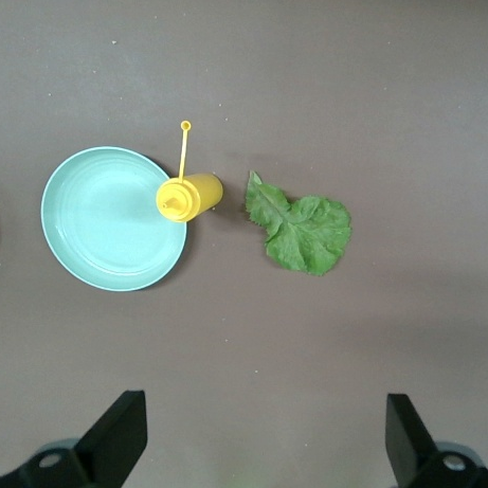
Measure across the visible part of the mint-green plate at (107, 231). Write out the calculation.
Real span ≈ 19.6 cm
Edge pixels: (86, 151), (136, 288)
Span in pixels = √((136 - 86)² + (288 - 151)²) = 146 px
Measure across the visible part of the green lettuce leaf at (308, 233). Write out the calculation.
Real span ≈ 14.1 cm
Edge pixels: (249, 212), (344, 246)
Span in pixels = √((344 - 249)² + (246 - 212)²) = 101 px
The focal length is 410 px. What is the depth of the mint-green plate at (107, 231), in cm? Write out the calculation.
Depth = focal length · real span / span in pixels = 410 · 19.6 / 146 = 55.0 cm
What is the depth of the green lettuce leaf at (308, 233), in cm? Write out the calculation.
Depth = focal length · real span / span in pixels = 410 · 14.1 / 101 = 57.2 cm
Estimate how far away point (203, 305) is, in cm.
60.9
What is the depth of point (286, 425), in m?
0.653
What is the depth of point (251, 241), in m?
0.587
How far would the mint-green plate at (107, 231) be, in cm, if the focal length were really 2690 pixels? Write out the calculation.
Depth = focal length · real span / span in pixels = 2690 · 19.6 / 146 = 361.1 cm
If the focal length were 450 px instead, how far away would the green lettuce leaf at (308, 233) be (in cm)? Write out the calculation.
Depth = focal length · real span / span in pixels = 450 · 14.1 / 101 = 62.8 cm
